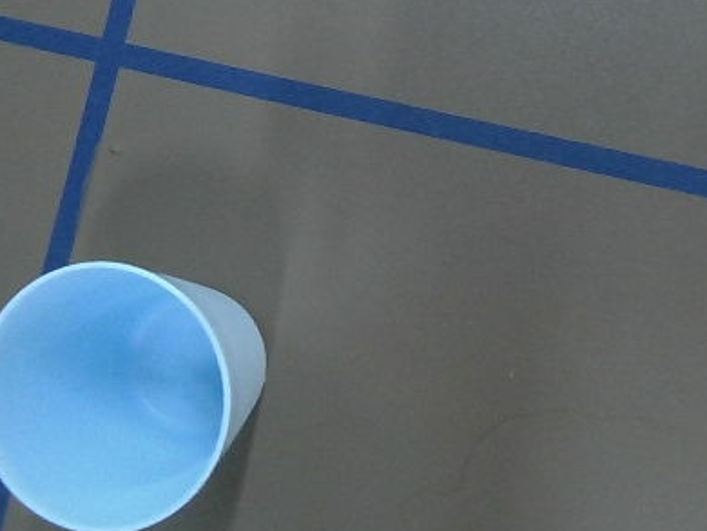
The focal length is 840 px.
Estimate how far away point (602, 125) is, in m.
0.31
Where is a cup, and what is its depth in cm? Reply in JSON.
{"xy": [120, 372], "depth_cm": 32.0}
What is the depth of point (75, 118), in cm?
33.5
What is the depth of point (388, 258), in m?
0.32
